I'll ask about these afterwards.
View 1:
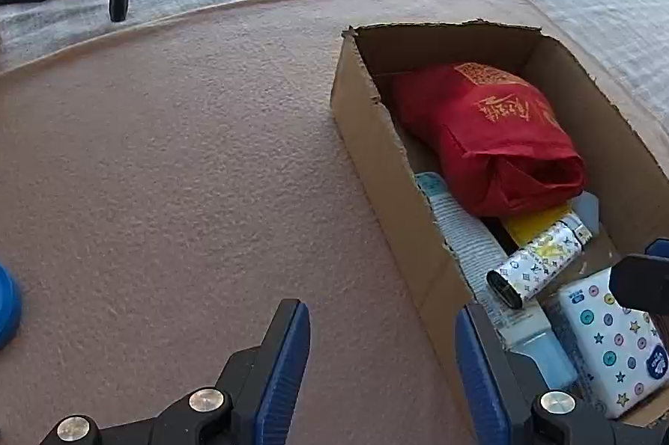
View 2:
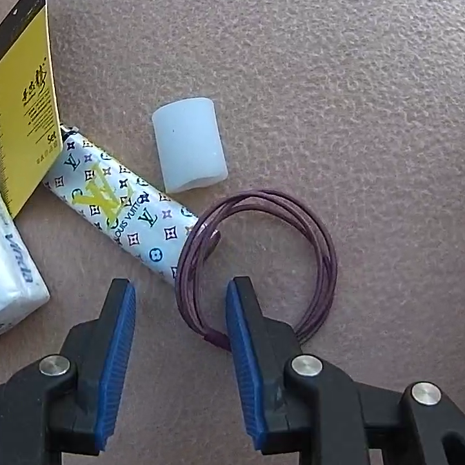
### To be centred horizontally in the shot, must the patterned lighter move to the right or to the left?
right

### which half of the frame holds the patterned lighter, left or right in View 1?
right

